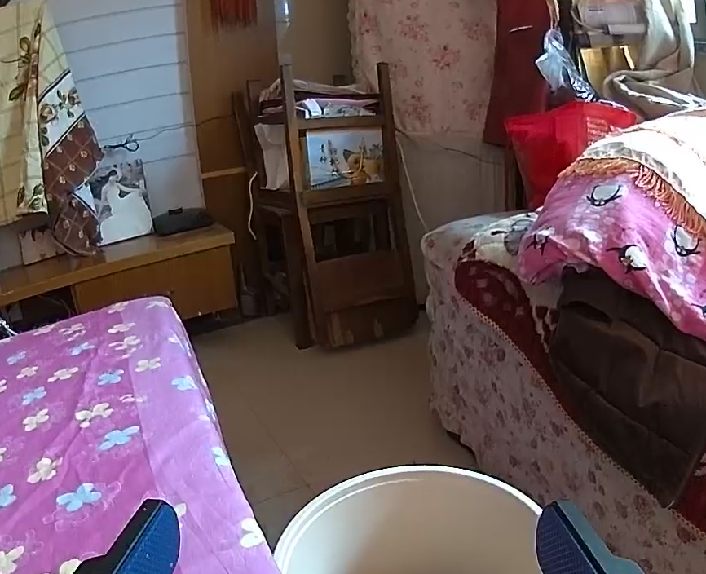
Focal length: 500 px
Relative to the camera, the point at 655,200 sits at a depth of 60 cm.
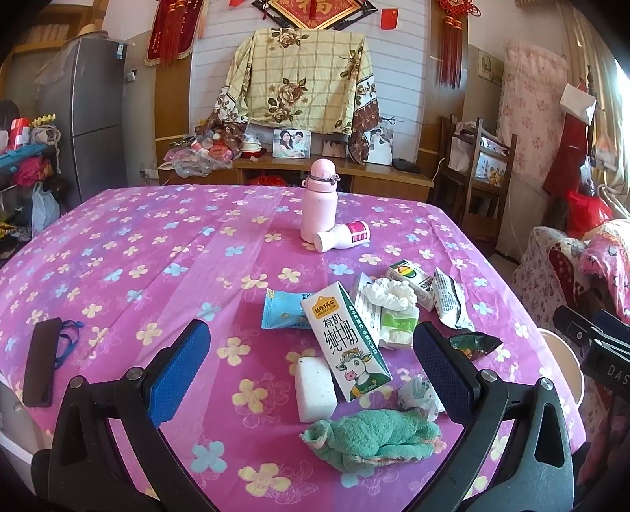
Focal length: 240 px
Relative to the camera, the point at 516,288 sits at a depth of 85 cm.
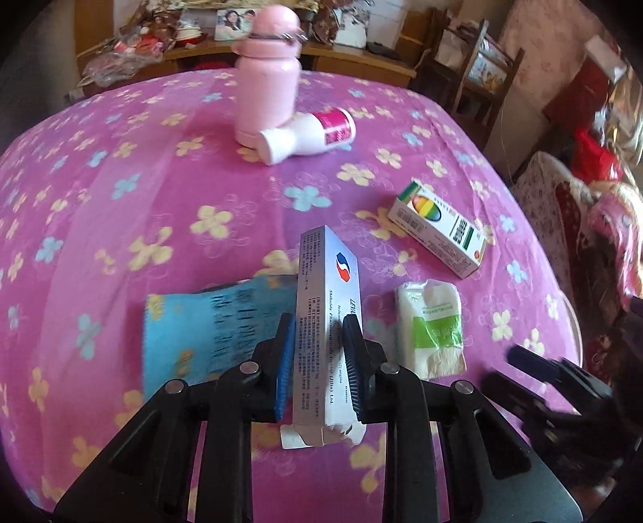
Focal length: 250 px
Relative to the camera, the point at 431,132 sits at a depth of 39 cm.
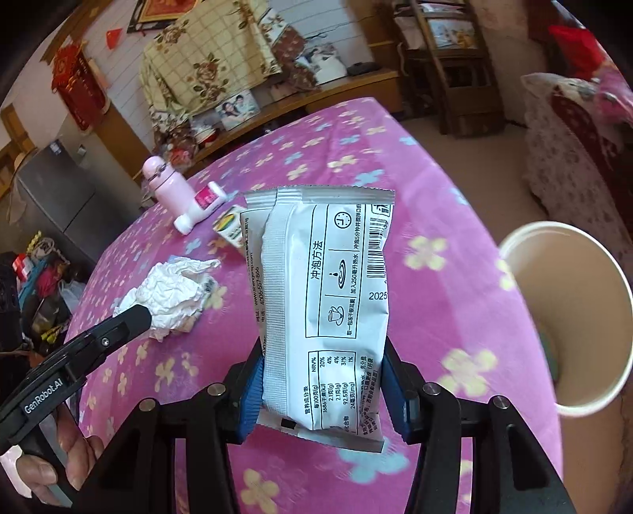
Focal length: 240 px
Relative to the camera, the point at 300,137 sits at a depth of 49 cm.
